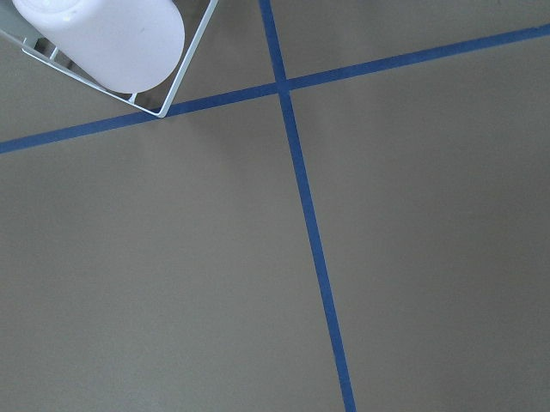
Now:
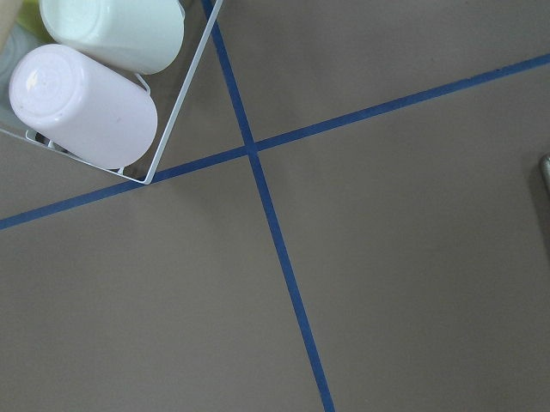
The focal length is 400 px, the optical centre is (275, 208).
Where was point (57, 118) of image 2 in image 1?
[67, 18]
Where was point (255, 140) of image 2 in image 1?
[288, 77]
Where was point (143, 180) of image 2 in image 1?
[157, 112]
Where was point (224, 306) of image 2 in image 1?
[239, 260]
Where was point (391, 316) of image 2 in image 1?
[419, 284]
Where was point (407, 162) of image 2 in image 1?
[457, 118]
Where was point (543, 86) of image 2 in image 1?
out of view
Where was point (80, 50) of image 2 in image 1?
out of view
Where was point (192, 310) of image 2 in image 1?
[203, 261]
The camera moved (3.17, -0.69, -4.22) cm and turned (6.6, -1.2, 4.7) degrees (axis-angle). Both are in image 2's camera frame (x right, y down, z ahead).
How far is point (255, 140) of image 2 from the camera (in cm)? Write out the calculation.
Same point in image 1: (288, 77)
Lens distortion: small
Corrected for the turn = (288, 77) rotated by (-6.6, 1.2, -4.7) degrees = (287, 125)
Shift in x = 287 - 255 = 32 px
Pixels from centre = 287 - 275 = 12 px
Depth = (focal length * move right - pixels from centre * move ahead) / shift = (400 * 3.17 - 12 * (-4.22)) / 32 = (1268 - (-50.64)) / 32 = 1318.64 / 32 = 41.2 cm
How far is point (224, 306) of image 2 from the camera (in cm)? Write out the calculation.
Same point in image 1: (239, 260)
Lens distortion: small
Corrected for the turn = (239, 260) rotated by (-6.6, 1.2, -4.7) degrees = (253, 310)
Shift in x = 253 - 224 = 29 px
Pixels from centre = 253 - 275 = -22 px
Depth = (focal length * move right - pixels from centre * move ahead) / shift = (400 * 3.17 - (-22) * (-4.22)) / 29 = (1268 - 92.84) / 29 = 1175.16 / 29 = 40.5 cm
